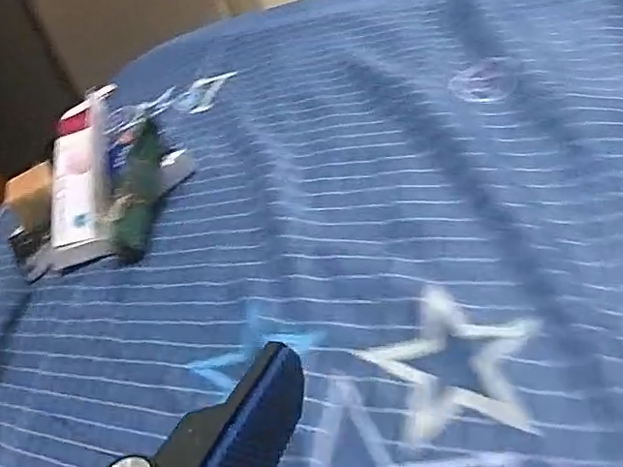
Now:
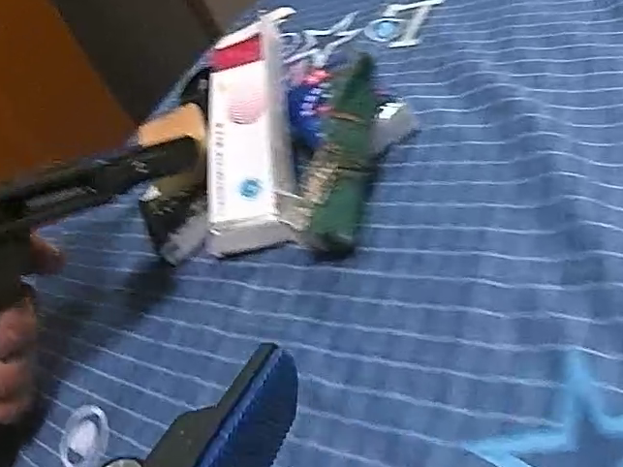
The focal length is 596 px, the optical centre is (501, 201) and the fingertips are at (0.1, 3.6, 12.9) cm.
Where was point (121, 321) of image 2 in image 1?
out of view
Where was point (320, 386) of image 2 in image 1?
[113, 343]
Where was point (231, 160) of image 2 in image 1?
[69, 200]
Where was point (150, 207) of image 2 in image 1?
[17, 240]
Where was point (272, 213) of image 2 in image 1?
[92, 236]
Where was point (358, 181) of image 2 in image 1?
[145, 207]
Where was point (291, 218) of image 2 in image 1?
[102, 237]
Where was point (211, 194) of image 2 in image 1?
[55, 226]
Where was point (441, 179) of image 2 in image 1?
[202, 203]
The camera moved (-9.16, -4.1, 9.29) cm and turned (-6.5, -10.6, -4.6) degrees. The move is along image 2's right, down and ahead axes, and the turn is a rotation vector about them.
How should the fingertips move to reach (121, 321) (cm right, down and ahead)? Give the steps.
Same point in image 1: out of view, so can't triangulate
Estimated depth ≈ 26.6 cm
Right of the camera ≈ -20.3 cm
Down from the camera ≈ 6.4 cm
Offset = (right, down, depth) - fingertips = (-20.3, 6.4, 26.6) - (0.1, 3.6, 12.9) = (-20.4, 2.8, 13.7) cm
Between the fingers? no
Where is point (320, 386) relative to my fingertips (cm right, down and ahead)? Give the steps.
Same point in image 1: (113, 343)
Lens distortion: too large to triangulate
Estimated depth ≈ 20.9 cm
Right of the camera ≈ -6.8 cm
Down from the camera ≈ 6.9 cm
Offset = (right, down, depth) - fingertips = (-6.8, 6.9, 20.9) - (0.1, 3.6, 12.9) = (-6.9, 3.3, 8.0) cm
Between the fingers? no
